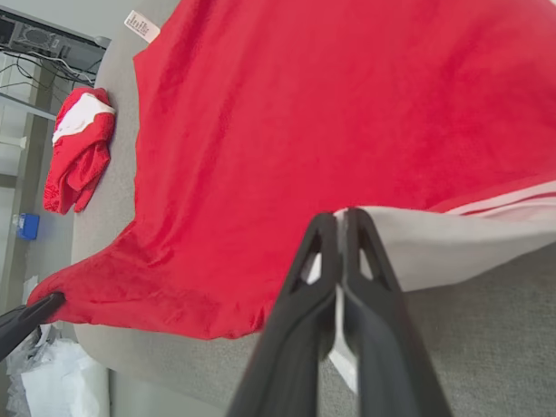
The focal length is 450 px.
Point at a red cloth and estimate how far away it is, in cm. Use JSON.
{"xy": [78, 140], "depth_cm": 55.1}
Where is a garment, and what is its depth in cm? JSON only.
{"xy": [373, 72], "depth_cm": 23.4}
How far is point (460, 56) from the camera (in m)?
0.196
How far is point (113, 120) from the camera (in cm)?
55.6
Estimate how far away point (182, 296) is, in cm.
31.2
